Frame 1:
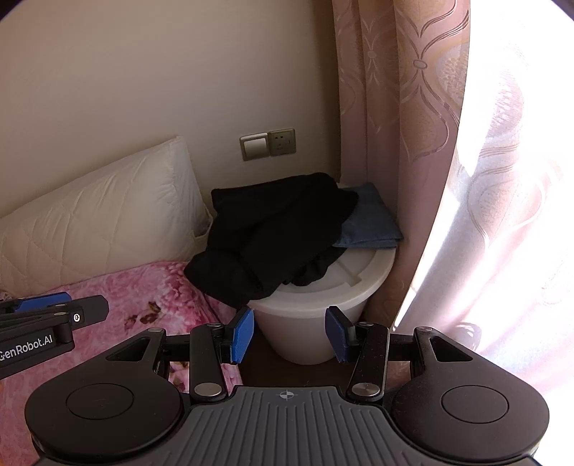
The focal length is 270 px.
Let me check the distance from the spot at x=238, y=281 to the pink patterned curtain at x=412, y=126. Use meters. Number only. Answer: 0.475
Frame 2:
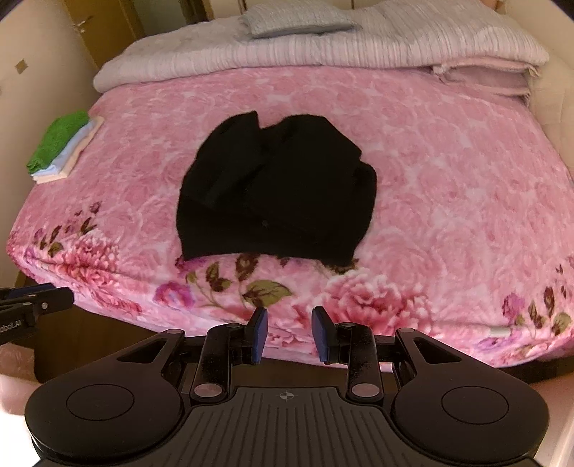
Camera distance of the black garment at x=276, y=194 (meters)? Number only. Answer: 0.488
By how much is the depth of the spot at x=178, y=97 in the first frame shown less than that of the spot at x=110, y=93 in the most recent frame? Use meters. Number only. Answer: 0.381
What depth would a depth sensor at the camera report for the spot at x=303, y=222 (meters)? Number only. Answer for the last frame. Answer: 0.477
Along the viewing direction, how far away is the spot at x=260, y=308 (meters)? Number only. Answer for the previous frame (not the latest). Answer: 0.559
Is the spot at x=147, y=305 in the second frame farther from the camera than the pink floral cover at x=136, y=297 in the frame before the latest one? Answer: nope
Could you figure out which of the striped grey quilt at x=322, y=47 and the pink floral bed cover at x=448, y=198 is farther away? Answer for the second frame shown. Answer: striped grey quilt
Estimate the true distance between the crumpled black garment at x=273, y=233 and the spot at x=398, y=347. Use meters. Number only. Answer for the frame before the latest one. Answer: 0.496
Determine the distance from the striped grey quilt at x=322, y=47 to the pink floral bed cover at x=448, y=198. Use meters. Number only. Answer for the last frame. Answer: 0.658
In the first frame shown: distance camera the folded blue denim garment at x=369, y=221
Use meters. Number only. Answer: 0.643
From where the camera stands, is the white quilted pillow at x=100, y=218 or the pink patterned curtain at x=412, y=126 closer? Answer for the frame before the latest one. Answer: pink patterned curtain
